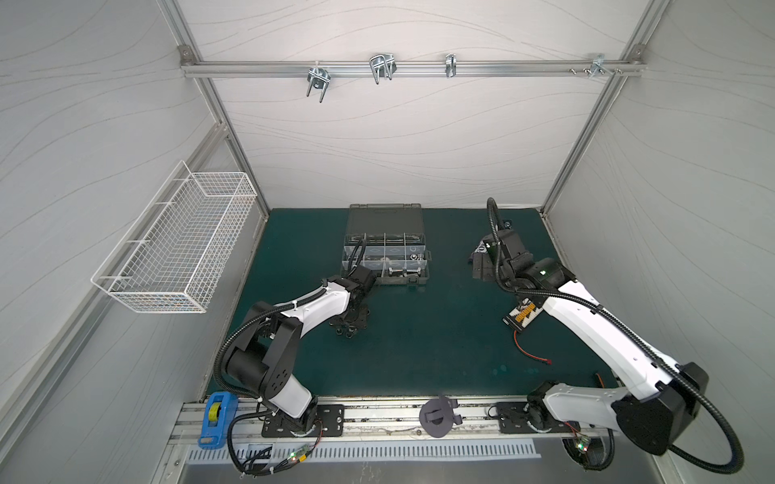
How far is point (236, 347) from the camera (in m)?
0.467
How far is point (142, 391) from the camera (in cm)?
65.0
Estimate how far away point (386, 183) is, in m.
1.170
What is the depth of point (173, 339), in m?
0.733
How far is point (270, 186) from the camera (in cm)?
117.9
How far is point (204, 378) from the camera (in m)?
0.865
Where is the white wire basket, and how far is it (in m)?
(173, 260), 0.695 m
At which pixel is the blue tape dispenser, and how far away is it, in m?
(220, 410), 0.728 m
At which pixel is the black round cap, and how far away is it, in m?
(437, 416), 0.740 m
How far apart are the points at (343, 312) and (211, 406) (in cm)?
42.3
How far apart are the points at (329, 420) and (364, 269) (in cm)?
39.0
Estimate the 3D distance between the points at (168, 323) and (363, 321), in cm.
48.1
